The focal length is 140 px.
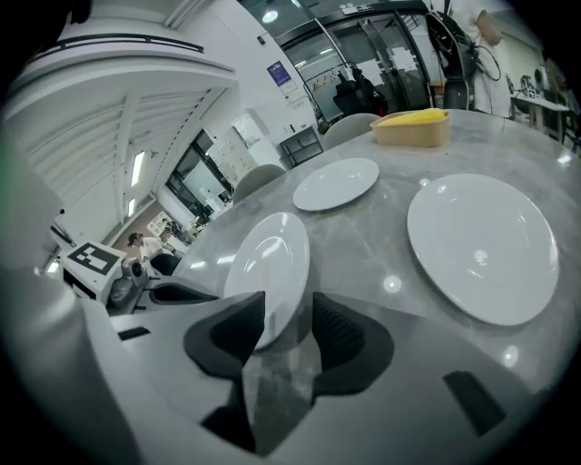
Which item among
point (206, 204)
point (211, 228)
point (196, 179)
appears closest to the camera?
point (211, 228)

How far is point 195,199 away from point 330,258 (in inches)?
206.21

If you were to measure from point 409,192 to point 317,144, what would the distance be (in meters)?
2.89

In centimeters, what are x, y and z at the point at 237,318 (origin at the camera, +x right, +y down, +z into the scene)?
(-3.1, 5.4, 6.9)

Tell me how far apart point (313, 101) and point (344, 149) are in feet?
8.94

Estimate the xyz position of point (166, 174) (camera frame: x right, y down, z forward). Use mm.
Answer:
(-4145, -1740, 3524)

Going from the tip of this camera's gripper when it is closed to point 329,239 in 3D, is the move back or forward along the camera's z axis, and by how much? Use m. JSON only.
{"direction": "forward", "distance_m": 0.047}

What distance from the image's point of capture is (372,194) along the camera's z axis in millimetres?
164

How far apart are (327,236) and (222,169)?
3430 millimetres

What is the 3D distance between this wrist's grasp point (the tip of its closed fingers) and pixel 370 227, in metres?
0.11

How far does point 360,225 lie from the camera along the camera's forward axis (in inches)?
5.58

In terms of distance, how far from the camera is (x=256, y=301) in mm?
88

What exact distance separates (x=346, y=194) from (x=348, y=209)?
0.091 ft

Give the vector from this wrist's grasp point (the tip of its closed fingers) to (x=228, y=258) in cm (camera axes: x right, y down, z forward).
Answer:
(-11.1, 0.9, 14.1)

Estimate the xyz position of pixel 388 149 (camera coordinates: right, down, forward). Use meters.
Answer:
(0.203, -0.158, 0.223)

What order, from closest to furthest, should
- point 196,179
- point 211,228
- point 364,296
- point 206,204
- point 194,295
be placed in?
point 364,296
point 194,295
point 211,228
point 196,179
point 206,204

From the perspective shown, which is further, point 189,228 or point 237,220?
point 189,228

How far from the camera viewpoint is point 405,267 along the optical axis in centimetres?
8.8

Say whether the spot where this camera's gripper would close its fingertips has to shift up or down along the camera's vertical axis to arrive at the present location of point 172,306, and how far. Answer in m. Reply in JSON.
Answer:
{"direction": "down", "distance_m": 0.036}

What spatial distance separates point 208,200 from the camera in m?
3.87

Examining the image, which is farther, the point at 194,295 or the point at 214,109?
the point at 214,109

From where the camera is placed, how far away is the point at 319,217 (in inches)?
7.52

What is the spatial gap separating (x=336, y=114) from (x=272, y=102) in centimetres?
126.7

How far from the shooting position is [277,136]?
253.9 cm

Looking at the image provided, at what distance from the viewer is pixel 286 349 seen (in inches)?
3.56

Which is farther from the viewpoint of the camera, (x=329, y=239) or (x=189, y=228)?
(x=189, y=228)

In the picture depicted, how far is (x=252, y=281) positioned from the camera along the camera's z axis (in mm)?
160
